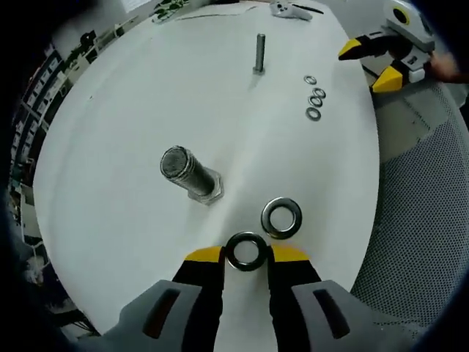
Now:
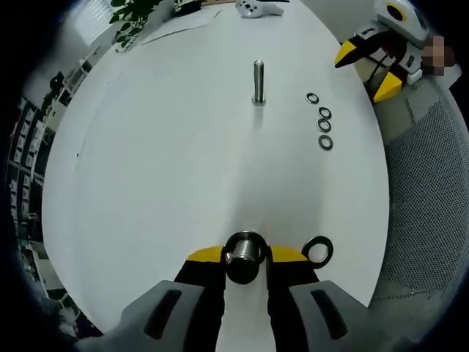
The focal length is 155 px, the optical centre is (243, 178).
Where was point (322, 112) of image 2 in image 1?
[317, 92]
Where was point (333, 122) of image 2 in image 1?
[326, 102]
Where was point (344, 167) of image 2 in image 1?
[329, 140]
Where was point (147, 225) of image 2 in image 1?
[126, 154]
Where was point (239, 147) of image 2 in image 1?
[229, 100]
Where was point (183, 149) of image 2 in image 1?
[180, 96]
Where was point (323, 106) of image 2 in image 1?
[319, 88]
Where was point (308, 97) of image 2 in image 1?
[307, 79]
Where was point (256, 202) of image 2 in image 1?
[229, 146]
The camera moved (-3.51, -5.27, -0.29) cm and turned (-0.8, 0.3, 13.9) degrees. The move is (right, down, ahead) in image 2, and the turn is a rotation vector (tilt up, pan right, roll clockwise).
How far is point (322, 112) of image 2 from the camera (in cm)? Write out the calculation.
Match in image 1: (317, 92)
Lens distortion: too large to triangulate
Estimated depth ≈ 16.9 cm
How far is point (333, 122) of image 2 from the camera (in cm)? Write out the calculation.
Match in image 1: (326, 102)
Lens distortion: too large to triangulate
Estimated depth ≈ 16.5 cm
